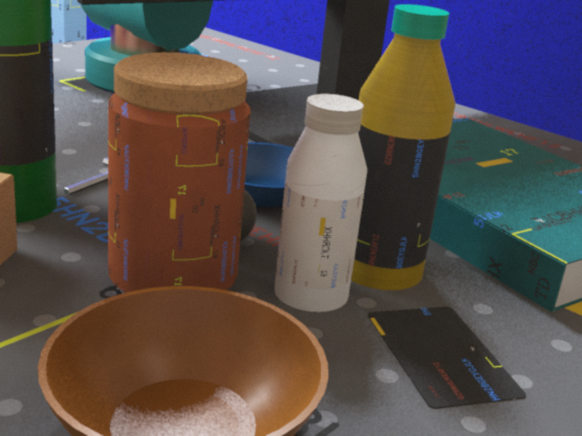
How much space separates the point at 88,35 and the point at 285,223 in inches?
100.84

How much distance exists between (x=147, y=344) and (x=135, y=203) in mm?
77

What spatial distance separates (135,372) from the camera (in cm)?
36.1

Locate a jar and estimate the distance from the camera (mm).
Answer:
[175, 171], 392 mm

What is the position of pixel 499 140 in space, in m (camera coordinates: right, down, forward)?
(0.177, -0.066, 0.658)

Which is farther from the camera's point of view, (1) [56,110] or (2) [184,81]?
(1) [56,110]

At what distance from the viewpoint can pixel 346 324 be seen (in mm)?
433

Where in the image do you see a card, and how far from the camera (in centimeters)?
[445,357], 41.2 centimeters

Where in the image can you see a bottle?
[403, 150]

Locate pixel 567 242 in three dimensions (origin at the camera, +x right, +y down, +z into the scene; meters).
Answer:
(0.172, 0.015, 0.482)

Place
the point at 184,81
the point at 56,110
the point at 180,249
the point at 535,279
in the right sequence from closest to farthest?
the point at 184,81
the point at 180,249
the point at 535,279
the point at 56,110

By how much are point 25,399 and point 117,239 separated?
103 millimetres

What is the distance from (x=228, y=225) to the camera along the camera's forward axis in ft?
1.388

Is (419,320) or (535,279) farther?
(535,279)

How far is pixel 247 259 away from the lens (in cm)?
49.1

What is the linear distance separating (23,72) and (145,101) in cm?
12.7

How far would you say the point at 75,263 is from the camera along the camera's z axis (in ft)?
1.526

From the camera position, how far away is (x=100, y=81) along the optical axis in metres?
0.782

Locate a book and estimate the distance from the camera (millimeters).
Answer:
[548,220], 511 millimeters

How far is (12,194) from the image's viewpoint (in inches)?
17.91

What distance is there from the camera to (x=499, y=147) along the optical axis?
2.099 ft
